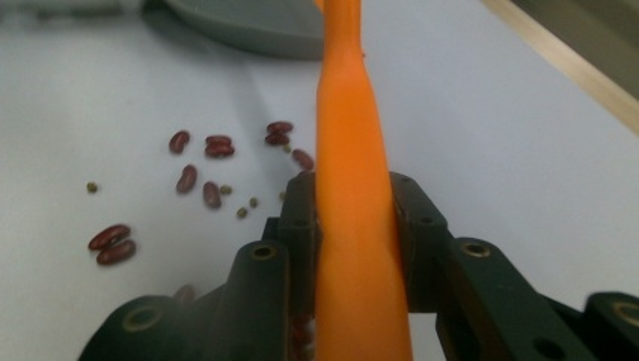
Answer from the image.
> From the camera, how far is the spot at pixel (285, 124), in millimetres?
207mm
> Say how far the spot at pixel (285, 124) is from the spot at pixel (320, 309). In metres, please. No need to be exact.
0.15m
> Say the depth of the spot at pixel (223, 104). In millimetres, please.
212mm
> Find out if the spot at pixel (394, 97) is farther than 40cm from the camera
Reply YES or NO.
NO
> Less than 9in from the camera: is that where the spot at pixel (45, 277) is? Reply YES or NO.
YES
